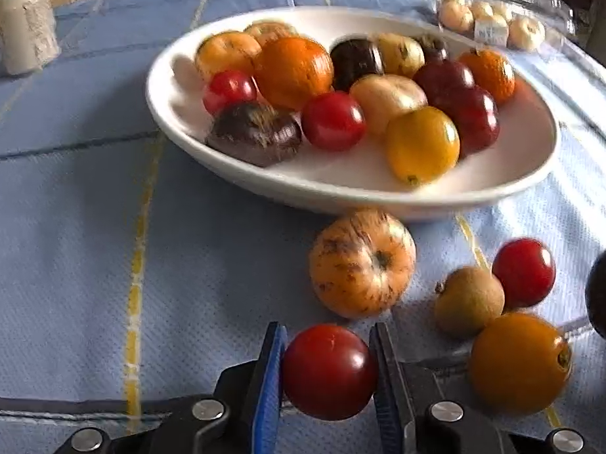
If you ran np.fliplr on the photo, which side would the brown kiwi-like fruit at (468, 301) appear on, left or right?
left
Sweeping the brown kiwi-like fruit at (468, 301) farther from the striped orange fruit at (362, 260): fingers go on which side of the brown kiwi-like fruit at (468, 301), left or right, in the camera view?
left
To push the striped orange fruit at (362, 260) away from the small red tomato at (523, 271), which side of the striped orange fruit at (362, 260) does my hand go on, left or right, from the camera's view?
right
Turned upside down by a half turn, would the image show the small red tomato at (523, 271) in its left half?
yes
